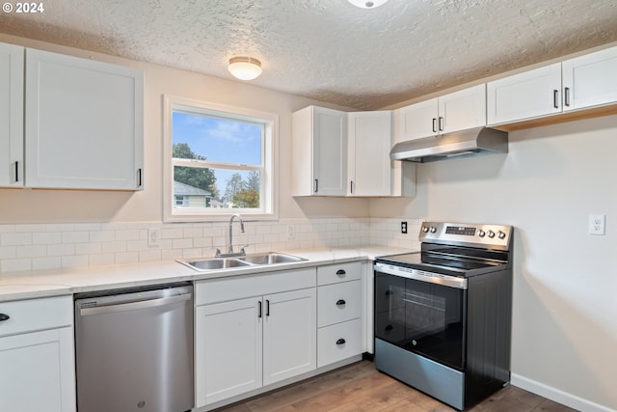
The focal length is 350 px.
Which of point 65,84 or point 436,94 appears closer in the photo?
point 65,84

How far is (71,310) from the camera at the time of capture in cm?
177

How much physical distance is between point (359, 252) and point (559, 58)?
2.01 m

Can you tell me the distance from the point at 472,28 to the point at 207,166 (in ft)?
6.91

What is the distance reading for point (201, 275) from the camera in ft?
6.93

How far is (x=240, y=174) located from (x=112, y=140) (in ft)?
3.80

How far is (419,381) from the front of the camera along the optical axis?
8.21ft

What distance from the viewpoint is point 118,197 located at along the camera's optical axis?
8.04 ft

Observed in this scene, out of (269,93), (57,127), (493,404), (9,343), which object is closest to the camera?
(9,343)

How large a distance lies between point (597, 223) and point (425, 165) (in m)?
1.38

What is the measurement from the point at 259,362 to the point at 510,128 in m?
2.43

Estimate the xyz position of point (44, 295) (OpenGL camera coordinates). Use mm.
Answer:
(-1270, -432, -1701)

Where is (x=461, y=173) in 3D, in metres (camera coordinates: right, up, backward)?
(1.28, 0.27, -2.96)

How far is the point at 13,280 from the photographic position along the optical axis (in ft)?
6.22

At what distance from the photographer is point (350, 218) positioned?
373cm

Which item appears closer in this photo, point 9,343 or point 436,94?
point 9,343

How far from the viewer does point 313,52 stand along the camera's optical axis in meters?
2.35

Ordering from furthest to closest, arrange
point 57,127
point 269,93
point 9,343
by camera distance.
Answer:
point 269,93
point 57,127
point 9,343

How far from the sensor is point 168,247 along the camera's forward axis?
2637 millimetres

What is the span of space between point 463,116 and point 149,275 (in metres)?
2.42

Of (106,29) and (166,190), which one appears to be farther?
(166,190)

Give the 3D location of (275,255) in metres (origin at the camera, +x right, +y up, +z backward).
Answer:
(-0.28, -0.42, -2.98)

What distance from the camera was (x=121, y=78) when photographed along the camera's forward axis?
2.16 metres
